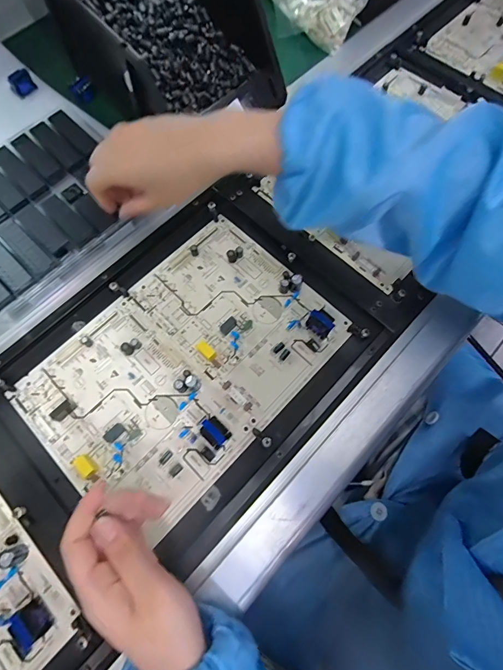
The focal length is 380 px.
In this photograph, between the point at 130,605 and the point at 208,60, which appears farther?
the point at 208,60

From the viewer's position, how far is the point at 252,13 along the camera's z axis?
368 millimetres

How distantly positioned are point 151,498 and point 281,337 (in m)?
0.186

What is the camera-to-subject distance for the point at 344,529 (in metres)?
0.447

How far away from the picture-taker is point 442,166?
267 millimetres

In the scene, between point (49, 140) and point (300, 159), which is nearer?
point (300, 159)

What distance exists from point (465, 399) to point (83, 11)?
62.7 cm

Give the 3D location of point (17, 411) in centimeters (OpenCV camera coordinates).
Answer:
(-22.1, 7.1, 35.7)

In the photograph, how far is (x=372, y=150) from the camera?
0.257 metres

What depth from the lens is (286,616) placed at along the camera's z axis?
44.4 cm

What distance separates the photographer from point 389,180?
25.8 cm

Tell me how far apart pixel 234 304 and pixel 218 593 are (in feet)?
0.819

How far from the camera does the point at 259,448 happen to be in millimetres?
347

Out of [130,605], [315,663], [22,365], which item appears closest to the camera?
[130,605]

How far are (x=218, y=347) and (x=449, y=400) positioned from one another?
34.1 cm

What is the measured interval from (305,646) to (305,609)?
0.107 feet

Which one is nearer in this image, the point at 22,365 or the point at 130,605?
the point at 130,605

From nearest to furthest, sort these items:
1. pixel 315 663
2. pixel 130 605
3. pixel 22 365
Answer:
pixel 130 605 → pixel 22 365 → pixel 315 663

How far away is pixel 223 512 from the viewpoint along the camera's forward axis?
1.095ft

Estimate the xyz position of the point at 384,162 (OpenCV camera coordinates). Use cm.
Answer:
(9.3, -12.1, 25.9)

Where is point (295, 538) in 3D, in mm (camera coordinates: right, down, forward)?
(36, 165, 318)

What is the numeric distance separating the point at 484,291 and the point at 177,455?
0.287 meters

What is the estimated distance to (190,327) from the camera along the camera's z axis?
15.21 inches
